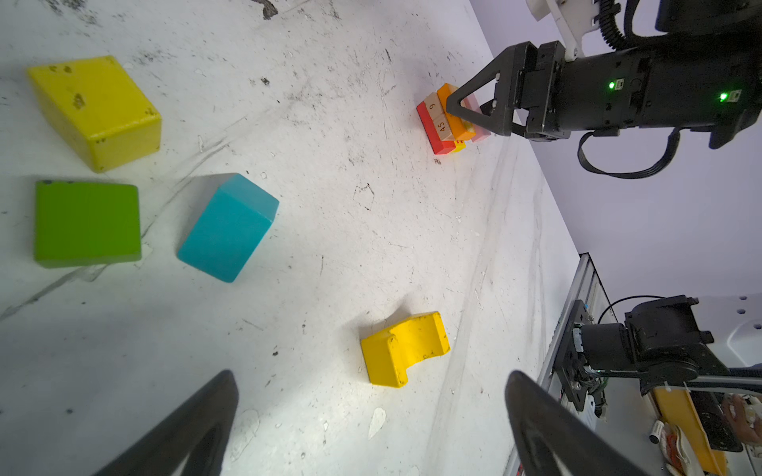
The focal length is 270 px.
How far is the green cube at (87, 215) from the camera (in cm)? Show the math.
Actual size: about 3.2 cm
Edges: (87, 183), (87, 265)
Size in the image = 265 - 183 = 82 px
Distance = focal length * actual size / size in the image = 270 * 3.2 / 82 = 10.5 cm
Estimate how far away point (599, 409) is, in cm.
42.8
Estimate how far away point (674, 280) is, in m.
0.590
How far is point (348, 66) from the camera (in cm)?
26.5
